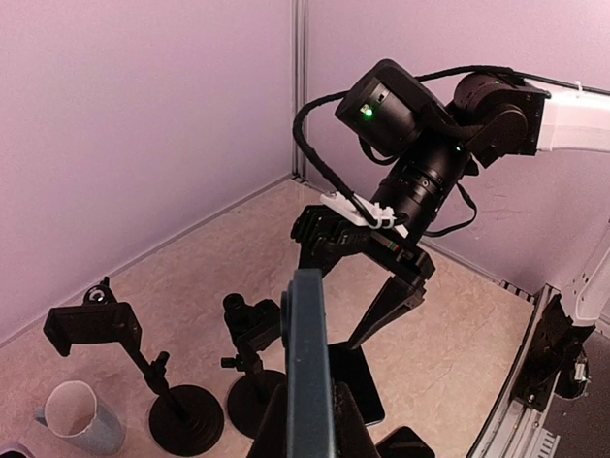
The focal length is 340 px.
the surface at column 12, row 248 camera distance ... 47.0 cm
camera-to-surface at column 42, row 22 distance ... 35.7 cm
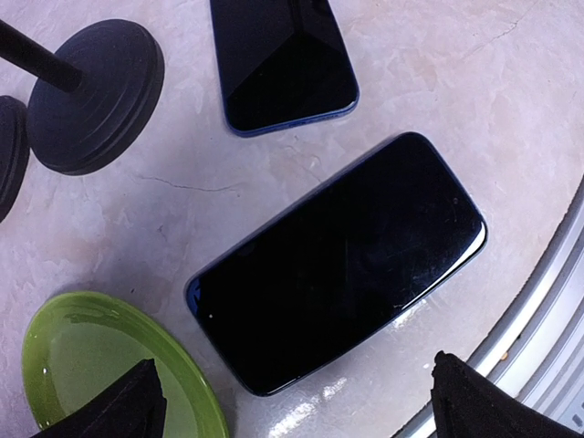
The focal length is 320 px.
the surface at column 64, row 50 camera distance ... 16.6 cm
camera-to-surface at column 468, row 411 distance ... 6.9 cm
